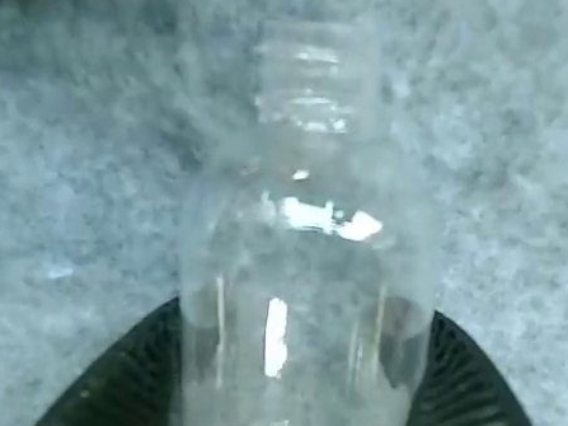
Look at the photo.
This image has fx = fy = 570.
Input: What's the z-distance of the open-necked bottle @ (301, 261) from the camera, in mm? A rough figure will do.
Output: approx. 105mm
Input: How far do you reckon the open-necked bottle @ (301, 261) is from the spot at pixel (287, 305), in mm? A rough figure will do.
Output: approx. 9mm
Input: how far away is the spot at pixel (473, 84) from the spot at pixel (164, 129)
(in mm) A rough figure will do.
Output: approx. 56mm
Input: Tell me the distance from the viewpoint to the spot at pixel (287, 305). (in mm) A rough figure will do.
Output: approx. 108mm
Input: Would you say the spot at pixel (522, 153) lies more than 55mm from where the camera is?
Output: yes
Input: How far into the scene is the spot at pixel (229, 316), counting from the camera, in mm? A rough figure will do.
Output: approx. 108mm
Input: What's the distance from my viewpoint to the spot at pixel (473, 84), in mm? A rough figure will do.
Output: approx. 100mm
